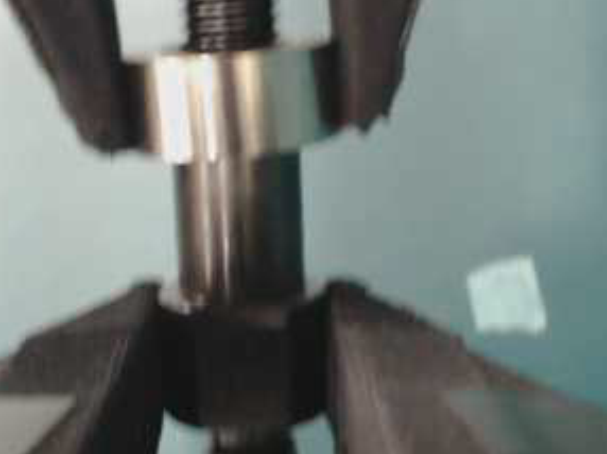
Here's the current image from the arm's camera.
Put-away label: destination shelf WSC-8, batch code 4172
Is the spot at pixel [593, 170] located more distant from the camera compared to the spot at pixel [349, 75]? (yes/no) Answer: yes
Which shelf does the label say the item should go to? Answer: Shelf WSC-8
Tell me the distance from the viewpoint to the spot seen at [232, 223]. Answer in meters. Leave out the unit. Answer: 0.139
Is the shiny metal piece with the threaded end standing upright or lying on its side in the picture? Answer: Upright in the picture
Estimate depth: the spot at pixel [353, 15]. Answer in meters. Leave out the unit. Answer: 0.131
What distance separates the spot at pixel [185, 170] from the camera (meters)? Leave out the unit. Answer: 0.141
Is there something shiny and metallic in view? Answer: Yes, there is a shiny metal part in the middle of the view.
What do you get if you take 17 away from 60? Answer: Taking 17 away from 60 leaves 43.
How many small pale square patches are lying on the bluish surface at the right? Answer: One
